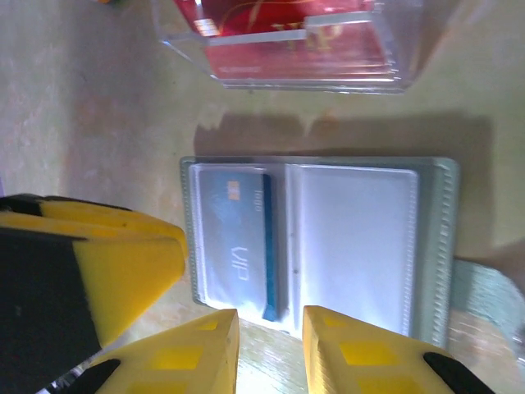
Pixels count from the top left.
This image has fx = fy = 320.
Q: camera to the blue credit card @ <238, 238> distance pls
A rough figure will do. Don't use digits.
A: nineteen centimetres
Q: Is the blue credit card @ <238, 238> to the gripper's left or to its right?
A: left
